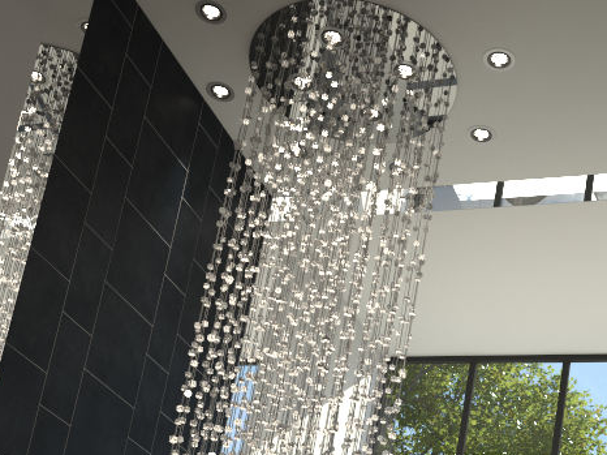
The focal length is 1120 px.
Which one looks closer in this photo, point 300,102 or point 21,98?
point 21,98

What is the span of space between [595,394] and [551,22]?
13.3 feet

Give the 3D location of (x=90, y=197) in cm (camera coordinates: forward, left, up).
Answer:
(679, 121, 15)

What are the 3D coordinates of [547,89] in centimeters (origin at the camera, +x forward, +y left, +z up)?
(735, -149, 80)

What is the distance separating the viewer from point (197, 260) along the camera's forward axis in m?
7.82

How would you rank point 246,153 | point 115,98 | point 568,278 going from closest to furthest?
point 115,98 < point 246,153 < point 568,278

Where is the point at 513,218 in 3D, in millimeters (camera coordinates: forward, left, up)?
(8551, -1534, 62)

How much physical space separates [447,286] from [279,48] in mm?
2851

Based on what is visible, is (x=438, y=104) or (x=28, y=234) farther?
(x=438, y=104)

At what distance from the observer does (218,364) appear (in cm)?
627

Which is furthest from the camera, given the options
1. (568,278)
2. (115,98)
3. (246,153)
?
(568,278)

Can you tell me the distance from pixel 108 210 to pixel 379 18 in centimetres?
191

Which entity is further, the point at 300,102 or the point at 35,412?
the point at 300,102

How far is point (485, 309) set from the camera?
32.0 feet

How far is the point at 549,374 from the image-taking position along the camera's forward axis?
10.2 m

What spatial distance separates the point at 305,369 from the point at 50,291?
1448 millimetres

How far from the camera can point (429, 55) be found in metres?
7.30

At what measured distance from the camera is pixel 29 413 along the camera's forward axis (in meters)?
6.06

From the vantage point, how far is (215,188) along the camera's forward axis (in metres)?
8.14

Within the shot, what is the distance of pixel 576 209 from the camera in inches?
327

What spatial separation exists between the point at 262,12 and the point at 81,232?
1.72 m

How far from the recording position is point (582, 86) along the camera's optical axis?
726cm

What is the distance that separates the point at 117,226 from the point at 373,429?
2.05 m
